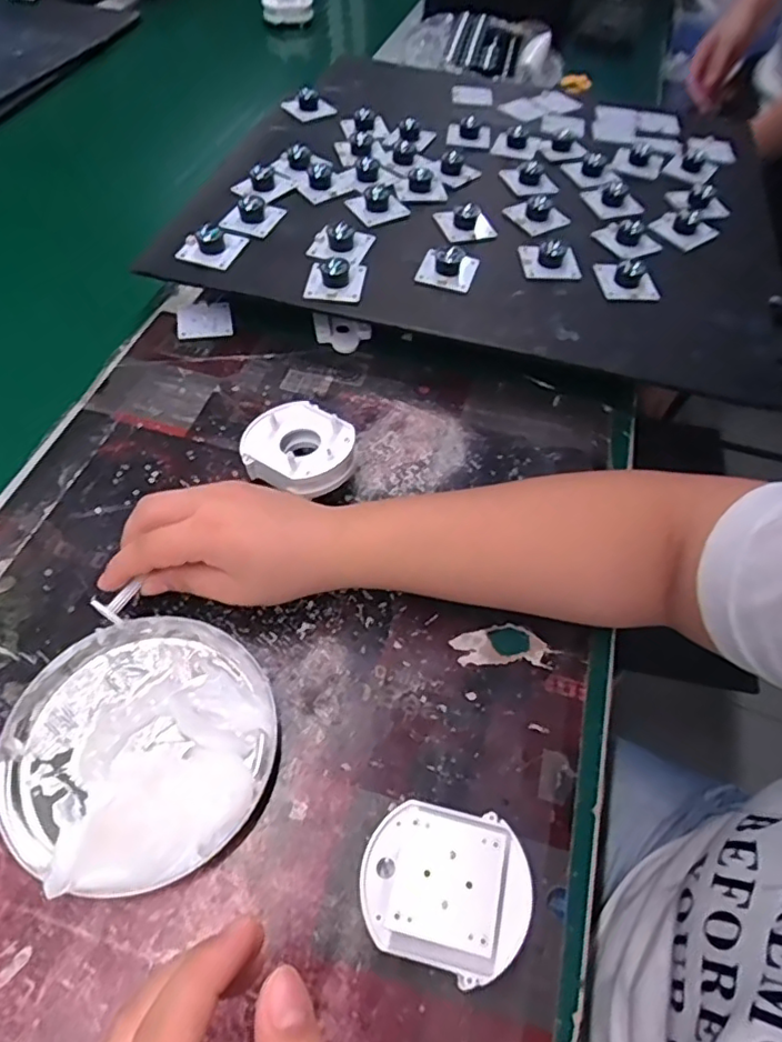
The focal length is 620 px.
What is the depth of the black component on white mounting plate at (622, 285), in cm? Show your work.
Opposite edges: (593, 266), (660, 299)
Real size ≈ 5.9 cm
Apparent size = √((660 − 593)² + (299 − 266)²) = 75 px
Depth = focal length × real size / apparent size = 620 × 5.9 / 75 = 48.8 cm
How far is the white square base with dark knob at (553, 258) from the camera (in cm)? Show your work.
Opposite edges: (519, 260), (576, 260)
Real size ≈ 4.6 cm
Apparent size = 576 − 519 = 57 px
Depth = focal length × real size / apparent size = 620 × 4.6 / 57 = 50.0 cm
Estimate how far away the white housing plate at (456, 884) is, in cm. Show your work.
Opposite edges: (459, 811), (460, 991)
Real size ≈ 7.7 cm
Apparent size = √((460 − 459)² + (991 − 811)²) = 180 px
Depth = focal length × real size / apparent size = 620 × 7.7 / 180 = 26.5 cm
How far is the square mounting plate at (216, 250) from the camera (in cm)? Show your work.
Opposite edges: (175, 258), (248, 240)
Real size ≈ 6.0 cm
Apparent size = √((248 − 175)² + (258 − 240)²) = 75 px
Depth = focal length × real size / apparent size = 620 × 6.0 / 75 = 49.6 cm
